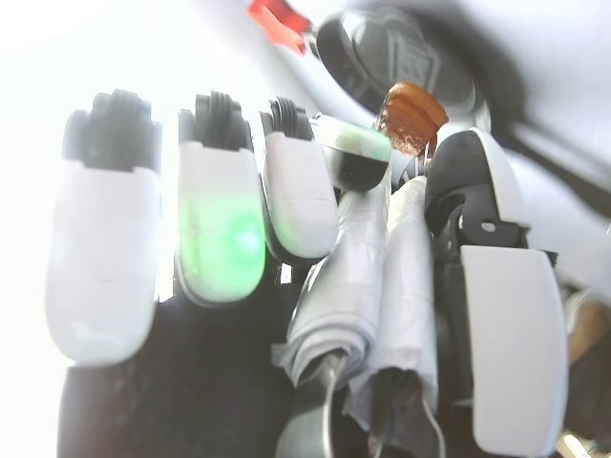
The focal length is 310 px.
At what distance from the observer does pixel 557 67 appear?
0.493ft

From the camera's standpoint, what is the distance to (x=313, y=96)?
1.524 ft

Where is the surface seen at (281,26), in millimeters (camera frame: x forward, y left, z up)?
(284, 25, 211)

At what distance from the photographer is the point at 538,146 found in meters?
0.210

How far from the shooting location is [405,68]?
23.5 centimetres

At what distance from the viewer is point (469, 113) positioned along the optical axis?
229 mm

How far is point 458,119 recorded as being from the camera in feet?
0.800

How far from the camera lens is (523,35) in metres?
0.147

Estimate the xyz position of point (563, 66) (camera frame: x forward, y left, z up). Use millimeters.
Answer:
(148, -133, 93)

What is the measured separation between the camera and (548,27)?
0.440ft

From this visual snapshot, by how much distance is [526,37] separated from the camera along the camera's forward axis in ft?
0.482
